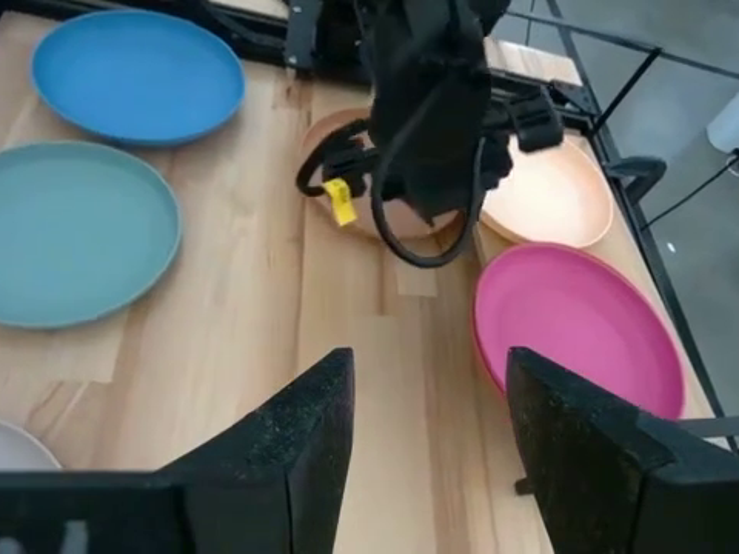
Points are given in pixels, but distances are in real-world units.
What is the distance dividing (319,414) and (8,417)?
1.219ft

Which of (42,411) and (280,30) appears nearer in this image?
(42,411)

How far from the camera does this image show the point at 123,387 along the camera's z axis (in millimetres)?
377

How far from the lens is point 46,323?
373 mm

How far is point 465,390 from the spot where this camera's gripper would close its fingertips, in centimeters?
35.5

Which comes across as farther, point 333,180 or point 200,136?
point 200,136

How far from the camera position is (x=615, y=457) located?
0.212ft

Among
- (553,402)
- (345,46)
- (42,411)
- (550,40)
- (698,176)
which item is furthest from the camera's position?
(550,40)

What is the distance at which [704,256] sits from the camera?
76.15 inches

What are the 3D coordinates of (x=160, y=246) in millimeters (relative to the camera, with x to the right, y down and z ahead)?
(-180, -26, 439)

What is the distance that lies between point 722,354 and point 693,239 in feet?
1.755

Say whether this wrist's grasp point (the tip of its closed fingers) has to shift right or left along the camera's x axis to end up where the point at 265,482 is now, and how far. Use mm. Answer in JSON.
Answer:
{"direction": "left", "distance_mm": 26}

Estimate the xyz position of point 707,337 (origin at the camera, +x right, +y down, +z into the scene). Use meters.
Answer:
(1.190, 0.214, 1.696)

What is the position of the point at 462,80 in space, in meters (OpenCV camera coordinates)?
(0.046, -0.096, 0.242)

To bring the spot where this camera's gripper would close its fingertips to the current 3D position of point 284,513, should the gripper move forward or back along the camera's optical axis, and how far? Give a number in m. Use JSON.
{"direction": "back", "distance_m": 0.051}

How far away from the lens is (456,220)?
55.3cm

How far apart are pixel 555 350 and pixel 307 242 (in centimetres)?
24.9

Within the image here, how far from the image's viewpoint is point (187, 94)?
53.6 cm

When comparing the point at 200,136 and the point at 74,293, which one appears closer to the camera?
the point at 74,293

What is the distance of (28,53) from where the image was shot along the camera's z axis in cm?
52.5

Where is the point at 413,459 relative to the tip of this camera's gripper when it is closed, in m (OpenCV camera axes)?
(0.021, 0.128, 0.293)

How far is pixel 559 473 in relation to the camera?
3.19 inches

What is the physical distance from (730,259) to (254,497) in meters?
2.429

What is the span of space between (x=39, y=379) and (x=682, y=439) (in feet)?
1.355

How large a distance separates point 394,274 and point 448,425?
6.02 inches

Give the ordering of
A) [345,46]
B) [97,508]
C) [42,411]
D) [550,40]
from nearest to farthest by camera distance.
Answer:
[97,508]
[42,411]
[345,46]
[550,40]

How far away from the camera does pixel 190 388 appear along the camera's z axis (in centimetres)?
38.8
